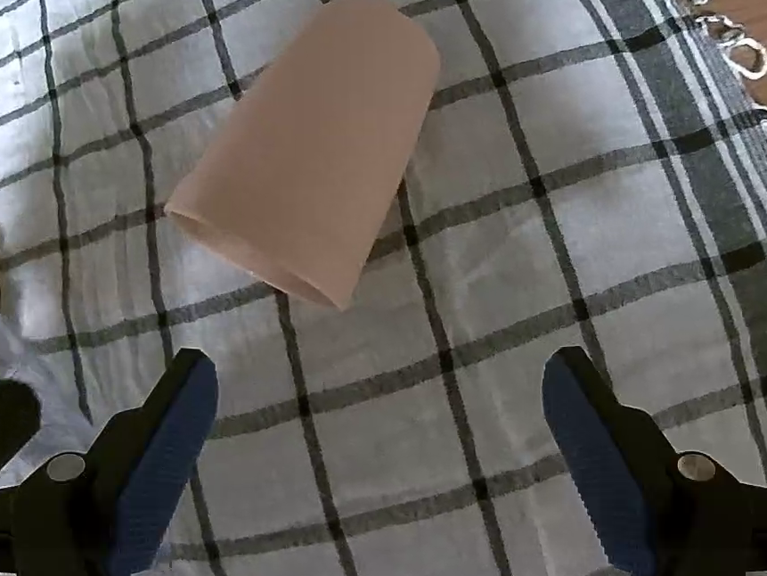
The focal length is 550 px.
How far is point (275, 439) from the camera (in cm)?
20.8
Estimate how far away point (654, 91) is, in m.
0.224
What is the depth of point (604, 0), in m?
0.244
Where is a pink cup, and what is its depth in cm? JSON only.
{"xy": [310, 145], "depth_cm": 17.6}
